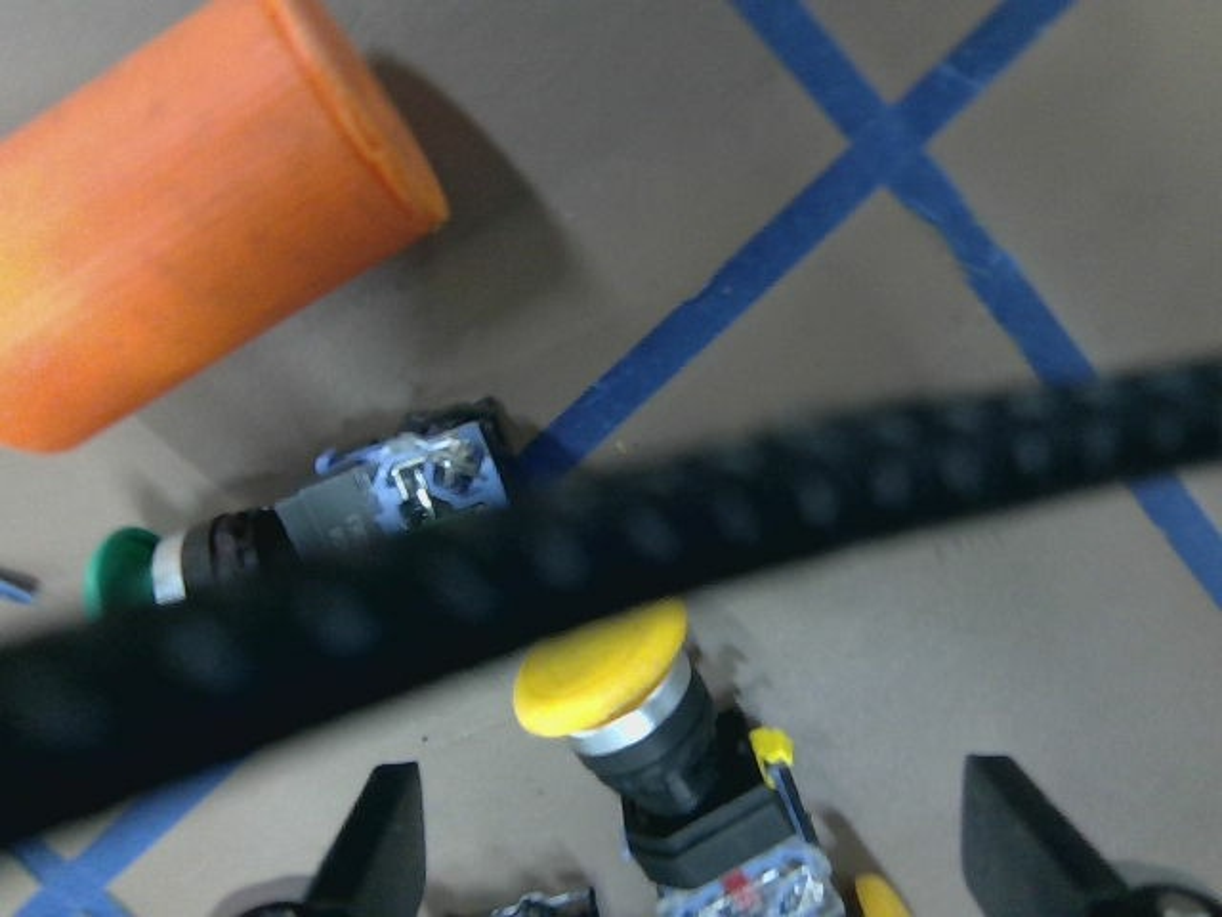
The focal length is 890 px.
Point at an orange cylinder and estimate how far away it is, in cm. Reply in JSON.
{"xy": [239, 167], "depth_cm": 12.5}
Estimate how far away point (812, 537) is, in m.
0.191
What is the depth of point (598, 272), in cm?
17.5
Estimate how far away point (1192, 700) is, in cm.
20.5
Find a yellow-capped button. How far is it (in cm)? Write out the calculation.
Position in the image: (587, 677)
Edge pixels: (514, 702), (682, 646)
Apparent size = sqrt((682 - 514)^2 + (702 - 646)^2) = 177 px
True size ≈ 3.4 cm
Depth = focal length * true size / apparent size = 890 * 3.4 / 177 = 17.1 cm
